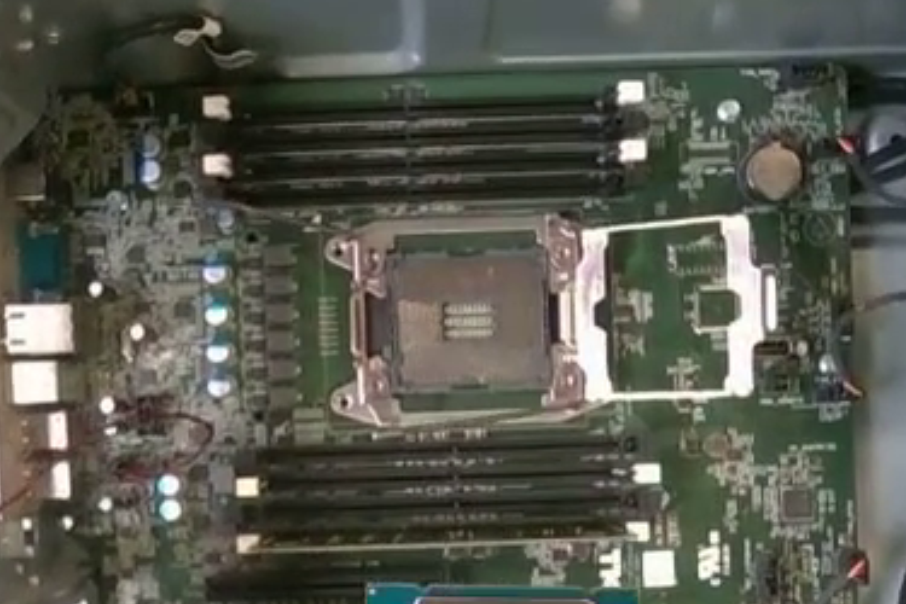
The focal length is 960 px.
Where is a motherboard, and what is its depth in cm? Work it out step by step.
Position in the image: (491, 327)
Edge pixels: (77, 449), (850, 432)
Apparent size = √((850 - 77)² + (449 - 432)²) = 773 px
Actual size ≈ 28.8 cm
Distance from the camera = focal length × actual size / apparent size = 960 × 28.8 / 773 = 35.8 cm
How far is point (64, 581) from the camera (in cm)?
33.8
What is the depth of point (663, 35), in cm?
32.7
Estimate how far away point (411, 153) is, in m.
0.35
